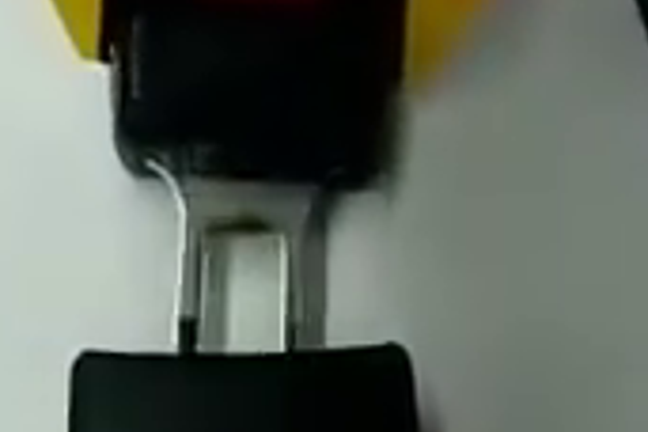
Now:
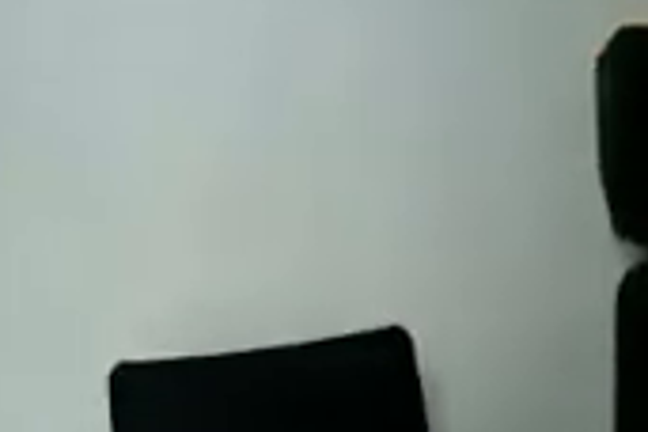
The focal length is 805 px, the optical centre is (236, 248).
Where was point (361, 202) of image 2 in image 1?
out of view
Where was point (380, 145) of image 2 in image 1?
out of view
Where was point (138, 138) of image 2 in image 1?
out of view
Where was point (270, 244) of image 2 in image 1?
out of view
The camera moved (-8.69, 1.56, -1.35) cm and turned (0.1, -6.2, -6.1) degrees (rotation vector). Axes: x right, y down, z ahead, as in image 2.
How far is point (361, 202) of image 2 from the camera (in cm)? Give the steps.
Match in image 1: out of view, so can't triangulate
Estimated depth ≈ 16.5 cm
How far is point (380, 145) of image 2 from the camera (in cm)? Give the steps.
Match in image 1: out of view, so can't triangulate
Estimated depth ≈ 17.0 cm
